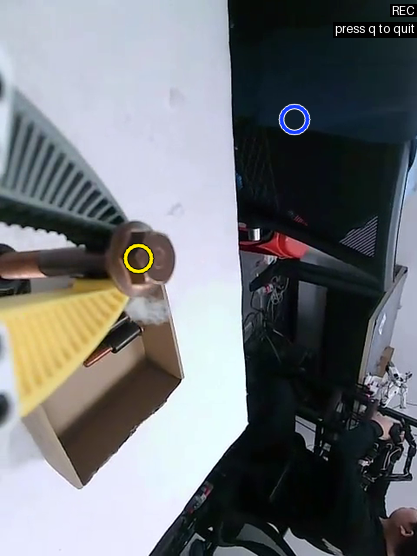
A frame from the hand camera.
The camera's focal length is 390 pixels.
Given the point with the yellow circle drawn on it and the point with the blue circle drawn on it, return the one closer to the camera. The point with the yellow circle drawn on it, by the look of it.
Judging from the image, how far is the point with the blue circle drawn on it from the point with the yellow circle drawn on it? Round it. ~62 cm
